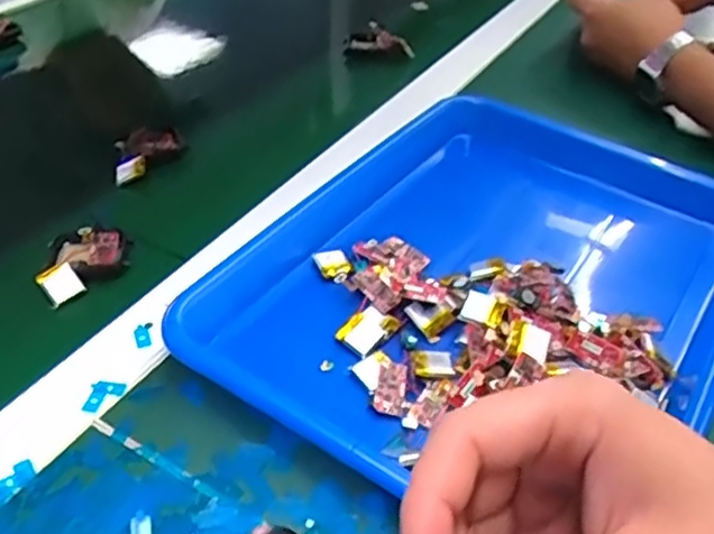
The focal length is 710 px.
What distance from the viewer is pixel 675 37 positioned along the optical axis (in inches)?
22.22

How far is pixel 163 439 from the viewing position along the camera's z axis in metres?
0.33

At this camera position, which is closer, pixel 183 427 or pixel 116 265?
pixel 183 427

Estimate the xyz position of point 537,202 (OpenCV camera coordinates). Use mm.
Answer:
(144, -52, 568)

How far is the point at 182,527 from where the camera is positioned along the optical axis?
30.0cm

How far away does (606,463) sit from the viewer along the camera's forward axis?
0.639ft

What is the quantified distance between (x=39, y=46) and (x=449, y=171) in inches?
34.44

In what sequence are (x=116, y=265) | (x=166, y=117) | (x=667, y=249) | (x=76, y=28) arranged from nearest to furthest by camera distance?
(x=116, y=265), (x=667, y=249), (x=76, y=28), (x=166, y=117)

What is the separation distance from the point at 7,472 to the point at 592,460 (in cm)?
25.1

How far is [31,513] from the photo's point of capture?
30.0cm

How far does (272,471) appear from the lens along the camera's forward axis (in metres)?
0.32

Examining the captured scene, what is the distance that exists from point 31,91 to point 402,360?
1082mm

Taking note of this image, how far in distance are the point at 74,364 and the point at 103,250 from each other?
79 millimetres

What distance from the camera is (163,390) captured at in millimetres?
354

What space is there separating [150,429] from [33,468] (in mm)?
53

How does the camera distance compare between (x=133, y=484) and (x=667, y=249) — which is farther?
(x=667, y=249)

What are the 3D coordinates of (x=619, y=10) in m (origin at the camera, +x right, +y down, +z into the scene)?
(0.222, -0.217, 0.600)

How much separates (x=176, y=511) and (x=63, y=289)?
156 mm

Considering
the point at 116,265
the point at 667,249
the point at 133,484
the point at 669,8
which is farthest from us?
the point at 669,8

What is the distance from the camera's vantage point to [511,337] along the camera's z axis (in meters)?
0.36

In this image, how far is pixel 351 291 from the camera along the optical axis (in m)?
0.40

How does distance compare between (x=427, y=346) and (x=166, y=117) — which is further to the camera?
(x=166, y=117)

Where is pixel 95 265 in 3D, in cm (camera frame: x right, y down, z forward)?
(-15.0, -0.1, 40.8)
